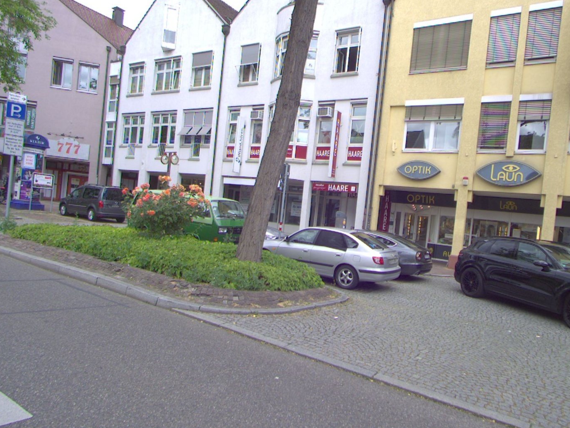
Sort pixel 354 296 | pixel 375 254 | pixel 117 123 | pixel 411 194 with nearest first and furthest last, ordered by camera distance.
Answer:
pixel 354 296
pixel 375 254
pixel 411 194
pixel 117 123

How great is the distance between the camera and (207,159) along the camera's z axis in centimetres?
2537

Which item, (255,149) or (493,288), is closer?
(493,288)

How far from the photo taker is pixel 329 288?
31.2 ft

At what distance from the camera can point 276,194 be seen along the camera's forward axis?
8274 mm

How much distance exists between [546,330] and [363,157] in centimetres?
1234

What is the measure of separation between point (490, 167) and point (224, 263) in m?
12.3

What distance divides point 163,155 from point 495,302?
24.9 m

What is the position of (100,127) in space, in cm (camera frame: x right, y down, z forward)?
(-1434, -646, 3407)

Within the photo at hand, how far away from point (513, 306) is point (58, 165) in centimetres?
3728

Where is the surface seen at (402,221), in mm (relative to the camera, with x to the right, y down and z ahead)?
(6020, 342, 20313)

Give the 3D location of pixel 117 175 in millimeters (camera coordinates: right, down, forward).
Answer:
(-11842, -2606, 30765)

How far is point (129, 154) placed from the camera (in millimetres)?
30336

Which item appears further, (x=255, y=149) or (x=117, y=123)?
(x=117, y=123)

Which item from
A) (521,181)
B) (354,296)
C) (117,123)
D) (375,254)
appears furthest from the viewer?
(117,123)

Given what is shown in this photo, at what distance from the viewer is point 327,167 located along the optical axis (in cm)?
2022

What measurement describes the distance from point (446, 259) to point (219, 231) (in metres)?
11.5

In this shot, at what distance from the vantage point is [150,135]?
28.9 m

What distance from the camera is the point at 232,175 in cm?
2404

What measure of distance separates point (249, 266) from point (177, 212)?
2.85 meters

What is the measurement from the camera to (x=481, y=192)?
1619 centimetres

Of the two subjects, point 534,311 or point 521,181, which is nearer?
point 534,311

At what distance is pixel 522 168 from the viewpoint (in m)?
14.7
